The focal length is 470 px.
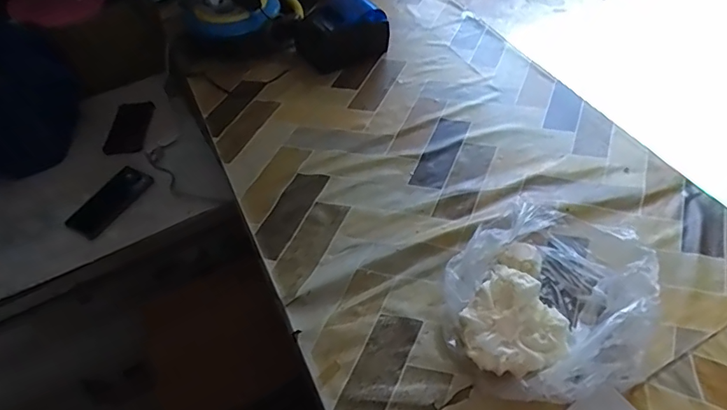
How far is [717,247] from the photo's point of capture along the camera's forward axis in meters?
0.593

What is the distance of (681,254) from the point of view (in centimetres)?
59.1

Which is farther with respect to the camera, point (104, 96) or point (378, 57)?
point (104, 96)

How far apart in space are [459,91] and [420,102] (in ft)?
0.251

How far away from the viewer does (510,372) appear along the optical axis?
482 millimetres

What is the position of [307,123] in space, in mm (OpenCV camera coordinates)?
(-92, -135, 783)

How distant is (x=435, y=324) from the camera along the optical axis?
54.8cm

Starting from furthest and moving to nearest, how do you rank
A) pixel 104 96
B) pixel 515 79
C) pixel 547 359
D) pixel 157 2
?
pixel 104 96, pixel 157 2, pixel 515 79, pixel 547 359

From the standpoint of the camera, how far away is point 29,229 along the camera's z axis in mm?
899

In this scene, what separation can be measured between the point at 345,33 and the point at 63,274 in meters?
0.660

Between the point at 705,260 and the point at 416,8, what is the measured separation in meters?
0.712

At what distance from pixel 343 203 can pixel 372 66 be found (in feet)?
1.098

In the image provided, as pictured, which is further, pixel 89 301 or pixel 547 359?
pixel 89 301

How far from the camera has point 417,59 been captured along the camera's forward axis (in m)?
0.885

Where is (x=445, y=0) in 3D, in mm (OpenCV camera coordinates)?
(180, -448, 1025)

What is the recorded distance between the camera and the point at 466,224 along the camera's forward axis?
63.0 centimetres

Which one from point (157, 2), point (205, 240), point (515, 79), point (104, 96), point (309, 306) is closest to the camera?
point (309, 306)

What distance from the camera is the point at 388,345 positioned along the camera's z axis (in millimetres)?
541

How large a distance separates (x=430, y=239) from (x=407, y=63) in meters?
0.403

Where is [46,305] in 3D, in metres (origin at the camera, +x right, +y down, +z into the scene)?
(-0.570, 0.181, 0.867)

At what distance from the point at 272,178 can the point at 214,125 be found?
0.171 metres

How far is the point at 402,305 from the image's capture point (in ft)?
1.874
